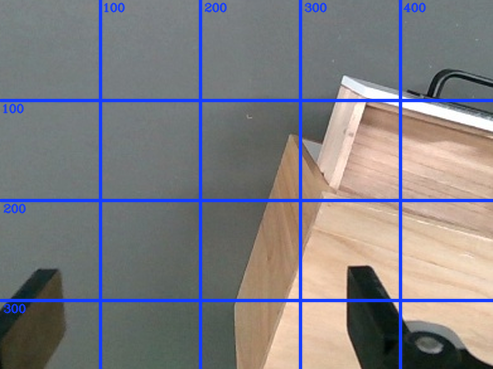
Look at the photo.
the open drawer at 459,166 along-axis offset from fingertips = 0.32 m
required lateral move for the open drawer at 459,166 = Right
